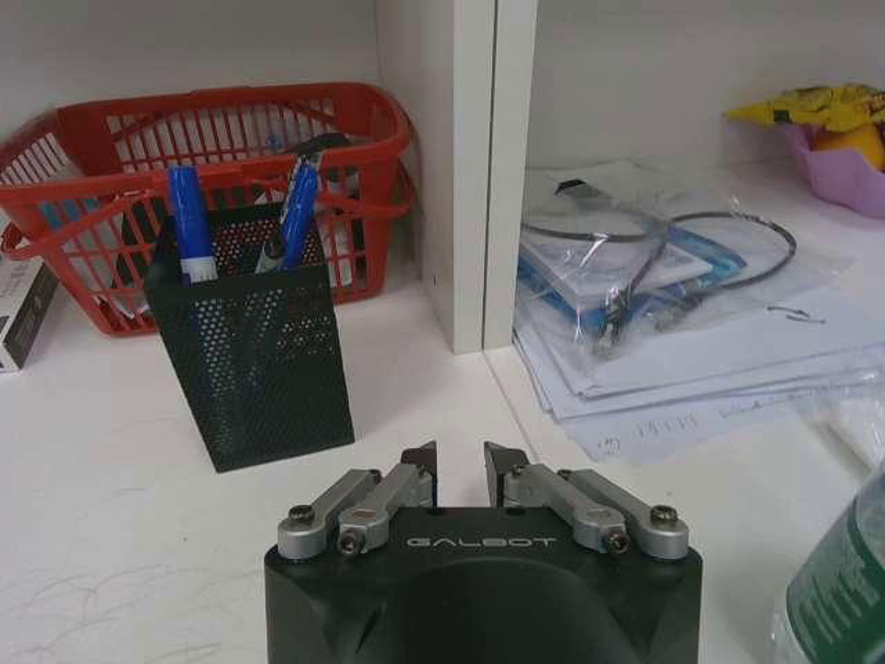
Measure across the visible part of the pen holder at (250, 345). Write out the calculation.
Real size ≈ 12.6 cm
Edge pixels: (222, 212), (274, 460)
Size in pixels = √((274 − 222)² + (460 − 212)²) = 253 px
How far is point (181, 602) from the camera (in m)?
0.222
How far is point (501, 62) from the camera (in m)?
0.243
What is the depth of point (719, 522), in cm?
24.7
